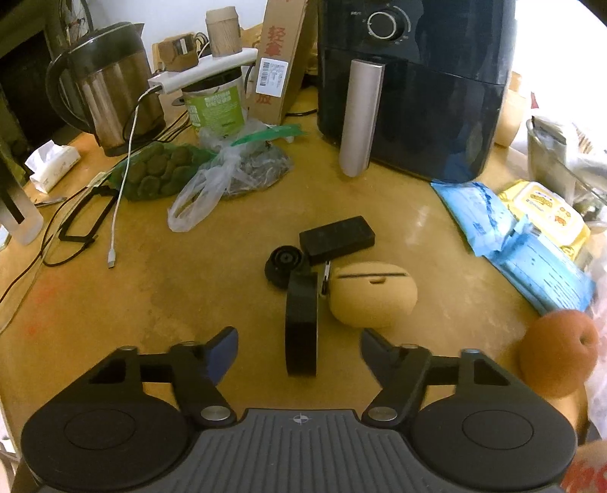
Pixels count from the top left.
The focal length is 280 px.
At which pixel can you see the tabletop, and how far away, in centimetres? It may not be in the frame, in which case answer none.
[190, 288], 26 cm

